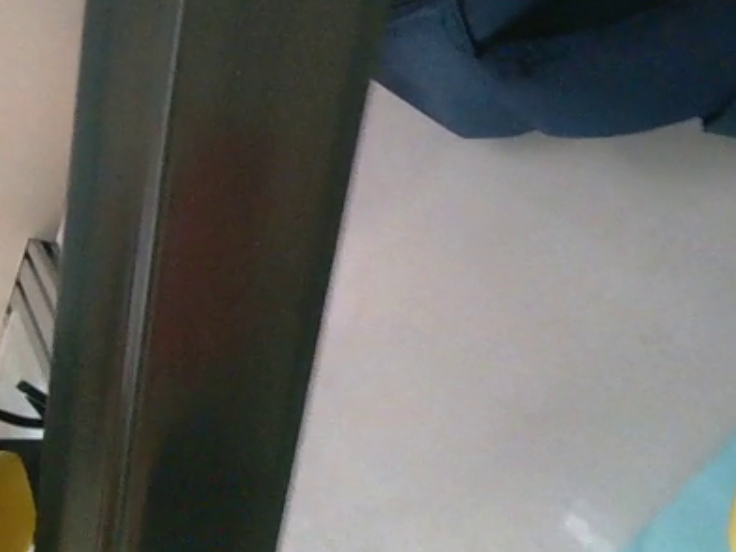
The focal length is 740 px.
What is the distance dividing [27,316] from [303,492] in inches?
18.04

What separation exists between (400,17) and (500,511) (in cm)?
15.8

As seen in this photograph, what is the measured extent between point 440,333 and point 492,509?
0.208 feet

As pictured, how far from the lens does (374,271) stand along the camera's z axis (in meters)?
0.305

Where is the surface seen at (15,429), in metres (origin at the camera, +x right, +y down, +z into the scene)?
(-0.220, 0.095, 0.466)

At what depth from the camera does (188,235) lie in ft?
0.201

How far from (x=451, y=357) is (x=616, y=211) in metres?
0.080

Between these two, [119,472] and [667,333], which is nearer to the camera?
[119,472]

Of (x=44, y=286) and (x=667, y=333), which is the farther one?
(x=44, y=286)

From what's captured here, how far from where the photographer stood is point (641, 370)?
0.686ft

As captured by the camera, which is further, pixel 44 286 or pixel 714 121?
pixel 44 286

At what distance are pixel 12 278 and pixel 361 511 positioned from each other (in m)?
0.555

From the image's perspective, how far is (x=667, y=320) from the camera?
205 mm

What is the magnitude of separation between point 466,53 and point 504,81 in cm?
1.6

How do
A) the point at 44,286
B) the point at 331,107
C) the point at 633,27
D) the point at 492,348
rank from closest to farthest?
the point at 331,107 < the point at 633,27 < the point at 492,348 < the point at 44,286

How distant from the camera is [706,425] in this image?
0.193 metres

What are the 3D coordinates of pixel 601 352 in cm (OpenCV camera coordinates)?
(6.9, 2.2, 22.0)

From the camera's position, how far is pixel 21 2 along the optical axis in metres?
0.606

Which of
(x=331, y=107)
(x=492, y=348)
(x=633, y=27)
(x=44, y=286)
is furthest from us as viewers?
(x=44, y=286)

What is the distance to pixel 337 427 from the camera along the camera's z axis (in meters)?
0.311

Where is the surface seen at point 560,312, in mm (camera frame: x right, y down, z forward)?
(60, 11, 233)

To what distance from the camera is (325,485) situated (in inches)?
12.25

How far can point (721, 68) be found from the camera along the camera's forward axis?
0.525ft
